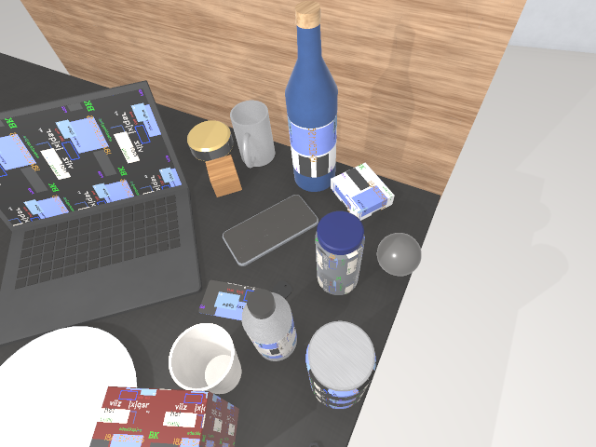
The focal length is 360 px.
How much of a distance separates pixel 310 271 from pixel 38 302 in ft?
1.38

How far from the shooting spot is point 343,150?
0.99m

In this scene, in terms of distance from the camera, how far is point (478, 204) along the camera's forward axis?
169.4 centimetres

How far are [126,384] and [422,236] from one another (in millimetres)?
483

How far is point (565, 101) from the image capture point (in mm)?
2026

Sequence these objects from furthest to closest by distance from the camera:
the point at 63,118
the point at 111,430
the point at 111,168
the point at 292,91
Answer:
the point at 111,168 > the point at 63,118 > the point at 292,91 > the point at 111,430

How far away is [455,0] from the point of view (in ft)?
1.93

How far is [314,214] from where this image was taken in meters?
0.62

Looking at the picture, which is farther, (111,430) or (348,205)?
(348,205)

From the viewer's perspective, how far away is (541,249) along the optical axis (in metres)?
1.55

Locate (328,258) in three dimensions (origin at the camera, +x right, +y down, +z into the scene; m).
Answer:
(0.037, 0.043, 0.452)

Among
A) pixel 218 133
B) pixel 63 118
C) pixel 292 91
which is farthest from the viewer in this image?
pixel 218 133

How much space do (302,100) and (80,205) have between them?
1.424ft

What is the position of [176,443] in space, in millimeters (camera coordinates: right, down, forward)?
(-110, 199, 329)

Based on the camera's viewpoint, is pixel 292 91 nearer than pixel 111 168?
Yes

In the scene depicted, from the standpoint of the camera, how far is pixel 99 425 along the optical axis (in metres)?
0.34

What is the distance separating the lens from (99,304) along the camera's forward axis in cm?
55.2

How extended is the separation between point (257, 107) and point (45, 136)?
33.9cm

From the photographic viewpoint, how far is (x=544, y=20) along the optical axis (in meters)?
2.17

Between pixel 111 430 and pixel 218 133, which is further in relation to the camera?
pixel 218 133

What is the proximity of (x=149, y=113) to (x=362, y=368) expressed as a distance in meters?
0.49

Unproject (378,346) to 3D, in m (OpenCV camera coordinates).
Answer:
(0.111, 0.170, 0.504)

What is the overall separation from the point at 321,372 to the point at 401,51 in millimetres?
609
